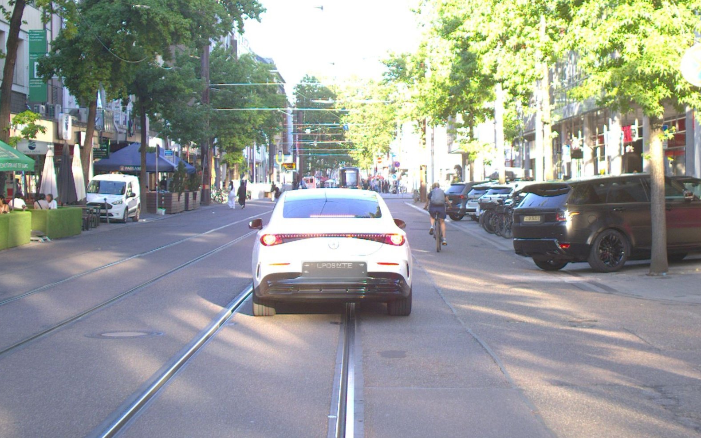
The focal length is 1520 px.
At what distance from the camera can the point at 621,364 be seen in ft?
42.7

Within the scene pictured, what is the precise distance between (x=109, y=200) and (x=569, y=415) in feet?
159

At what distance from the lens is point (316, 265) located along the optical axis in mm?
16289

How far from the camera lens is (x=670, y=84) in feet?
83.2

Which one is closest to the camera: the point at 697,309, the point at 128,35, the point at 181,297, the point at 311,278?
the point at 311,278

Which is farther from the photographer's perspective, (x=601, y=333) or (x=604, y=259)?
(x=604, y=259)

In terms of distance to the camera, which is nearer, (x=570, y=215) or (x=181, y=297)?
(x=181, y=297)

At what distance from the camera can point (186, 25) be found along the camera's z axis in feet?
170

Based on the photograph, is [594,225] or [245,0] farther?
[245,0]

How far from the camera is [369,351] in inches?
548

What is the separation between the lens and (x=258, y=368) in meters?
12.7

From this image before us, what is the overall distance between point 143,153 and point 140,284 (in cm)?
5207

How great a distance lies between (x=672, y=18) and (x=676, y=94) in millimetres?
1254

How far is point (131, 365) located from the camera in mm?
12979

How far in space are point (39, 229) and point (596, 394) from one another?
98.8 feet

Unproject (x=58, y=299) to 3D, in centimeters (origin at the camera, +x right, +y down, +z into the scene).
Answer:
(-389, 107, 2032)

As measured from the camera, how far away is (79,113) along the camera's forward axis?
204ft

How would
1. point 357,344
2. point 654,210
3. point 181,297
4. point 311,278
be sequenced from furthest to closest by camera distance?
1. point 654,210
2. point 181,297
3. point 311,278
4. point 357,344

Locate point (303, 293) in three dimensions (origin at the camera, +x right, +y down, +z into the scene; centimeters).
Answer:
(-51, 79, 1629)

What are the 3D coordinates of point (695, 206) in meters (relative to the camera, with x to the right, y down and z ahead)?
(6.28, -0.23, 27.67)

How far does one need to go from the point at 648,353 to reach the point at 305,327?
13.3ft

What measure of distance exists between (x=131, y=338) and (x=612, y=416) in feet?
20.6

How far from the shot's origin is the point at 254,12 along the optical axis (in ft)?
185
